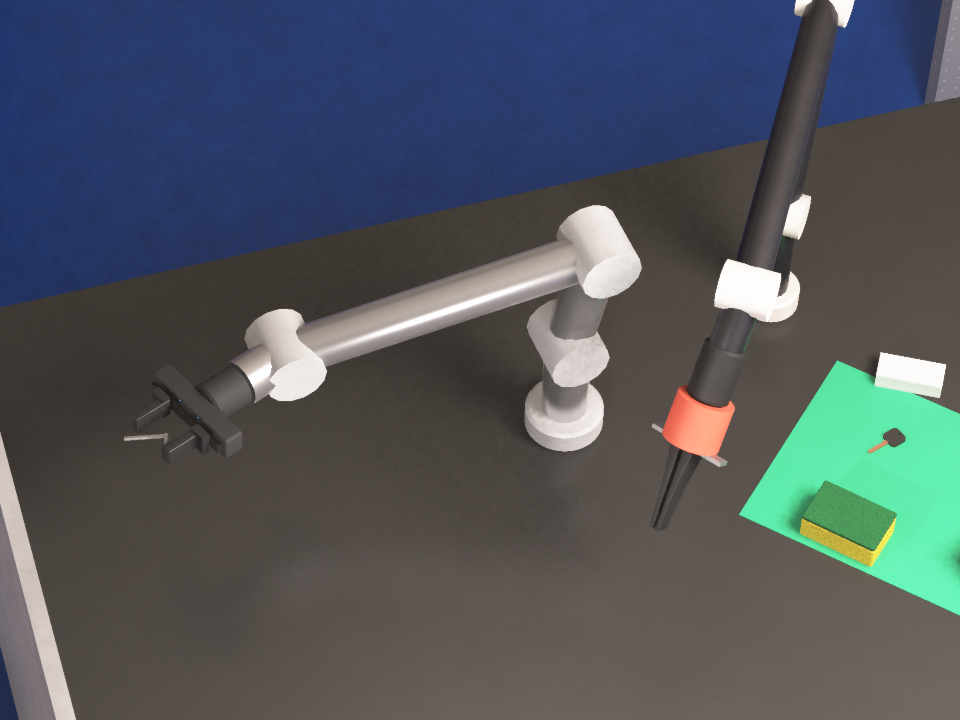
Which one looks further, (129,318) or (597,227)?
(129,318)

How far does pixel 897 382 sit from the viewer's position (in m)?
4.132

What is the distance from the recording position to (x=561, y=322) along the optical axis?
3925 millimetres

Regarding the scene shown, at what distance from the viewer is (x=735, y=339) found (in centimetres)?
370.0

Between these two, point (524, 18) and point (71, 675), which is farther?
point (524, 18)

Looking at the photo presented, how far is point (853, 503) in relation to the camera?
3985 millimetres

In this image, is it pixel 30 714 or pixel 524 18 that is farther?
pixel 524 18

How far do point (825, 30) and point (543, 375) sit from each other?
1.800 ft

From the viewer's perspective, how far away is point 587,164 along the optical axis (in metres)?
5.414

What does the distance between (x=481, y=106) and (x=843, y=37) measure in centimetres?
64.6

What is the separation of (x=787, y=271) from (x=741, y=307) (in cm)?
49.2

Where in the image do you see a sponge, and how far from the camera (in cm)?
[848, 523], 396.6 cm

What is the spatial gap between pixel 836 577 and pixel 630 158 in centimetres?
158.8

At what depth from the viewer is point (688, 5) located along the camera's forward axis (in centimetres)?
564.5

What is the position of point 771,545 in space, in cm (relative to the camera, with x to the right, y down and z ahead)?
(35.8, 22.8, 399.3)

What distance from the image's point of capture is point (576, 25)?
5.612 metres

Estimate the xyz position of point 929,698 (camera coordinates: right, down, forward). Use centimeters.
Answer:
(53.3, 40.2, 385.9)

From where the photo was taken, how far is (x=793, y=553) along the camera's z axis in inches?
156.93
